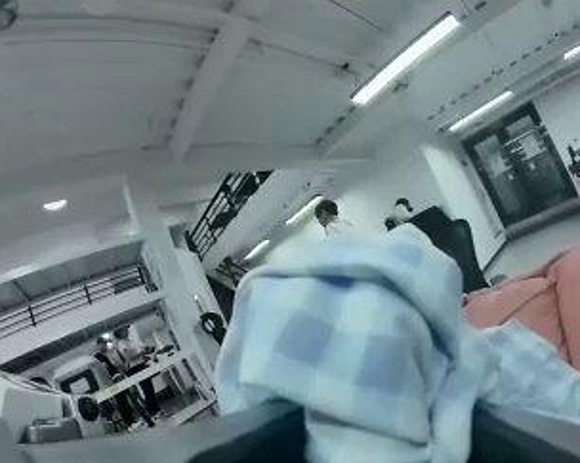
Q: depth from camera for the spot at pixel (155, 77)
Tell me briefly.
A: 2.26m, roughly.
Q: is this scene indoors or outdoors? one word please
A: indoors
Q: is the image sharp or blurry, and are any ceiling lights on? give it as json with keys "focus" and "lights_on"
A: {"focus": "blurry", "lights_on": true}
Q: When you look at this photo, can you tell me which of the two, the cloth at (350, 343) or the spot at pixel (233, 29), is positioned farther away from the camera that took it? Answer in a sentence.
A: The spot at pixel (233, 29) is further.
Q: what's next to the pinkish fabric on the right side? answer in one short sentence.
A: a blue and white checked cloth is next to it.
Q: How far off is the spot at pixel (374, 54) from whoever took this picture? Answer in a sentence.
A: The camera is 2.79m from the spot at pixel (374, 54).
